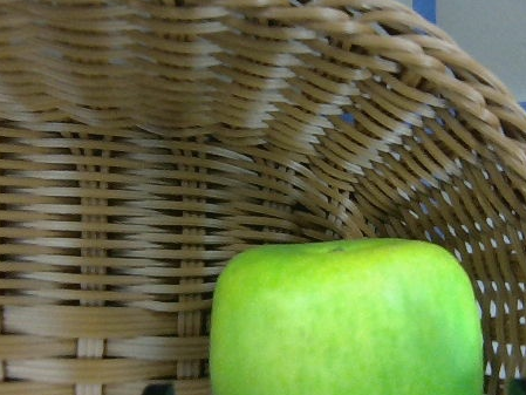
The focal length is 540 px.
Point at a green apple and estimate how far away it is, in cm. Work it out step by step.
Position in the image: (346, 355)
Edge pixels: (211, 358), (482, 358)
Apparent size = 482 - 211 = 271 px
Real size ~ 8.2 cm
Depth = focal length * real size / apparent size = 540 * 8.2 / 271 = 16.3 cm
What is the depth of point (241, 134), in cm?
19.5
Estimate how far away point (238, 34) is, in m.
0.15
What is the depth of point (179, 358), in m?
0.20
